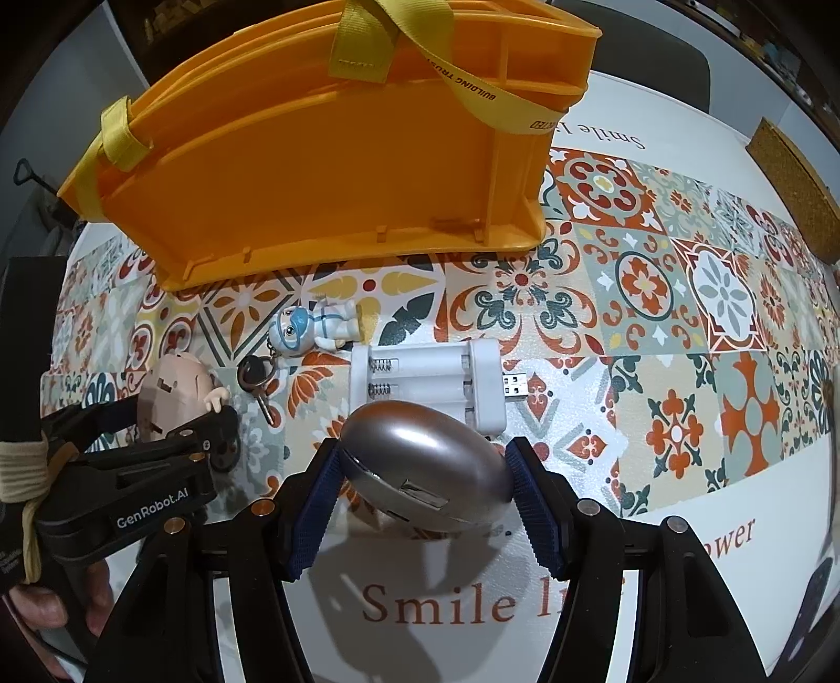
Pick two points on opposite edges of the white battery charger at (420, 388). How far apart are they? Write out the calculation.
Actual span: about 7.5 cm
Edge pixels: (348, 388), (503, 388)
Apparent span = 503 - 348 = 155 px
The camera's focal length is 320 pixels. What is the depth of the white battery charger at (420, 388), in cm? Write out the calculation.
Distance from the camera = focal length * actual span / apparent span = 320 * 7.5 / 155 = 15.5 cm
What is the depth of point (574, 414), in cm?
15.9
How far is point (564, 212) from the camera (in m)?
0.201
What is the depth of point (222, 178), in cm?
12.0
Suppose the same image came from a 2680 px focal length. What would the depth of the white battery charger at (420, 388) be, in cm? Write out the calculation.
Distance from the camera = focal length * actual span / apparent span = 2680 * 7.5 / 155 = 129.7 cm
